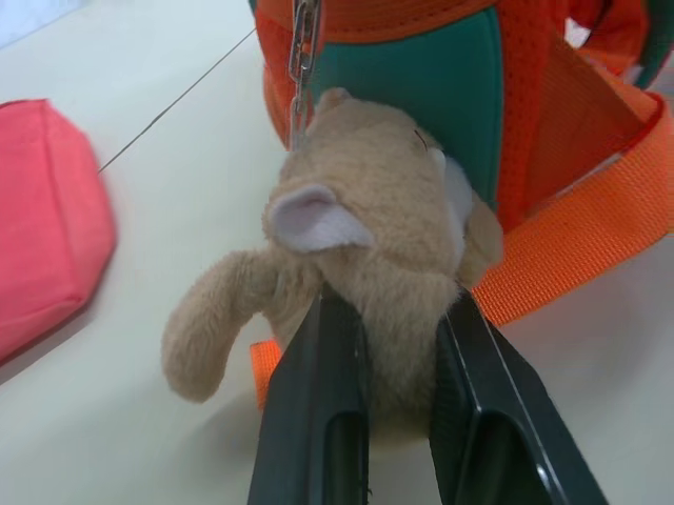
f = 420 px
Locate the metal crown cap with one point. Not in this picture.
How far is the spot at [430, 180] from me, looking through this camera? ~8.8 centimetres.
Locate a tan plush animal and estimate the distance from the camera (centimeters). [369, 242], 7.5 centimetres
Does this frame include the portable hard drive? No.
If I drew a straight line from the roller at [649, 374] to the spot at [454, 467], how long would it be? No roller in this image.
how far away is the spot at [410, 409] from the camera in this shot ~7.1 centimetres.
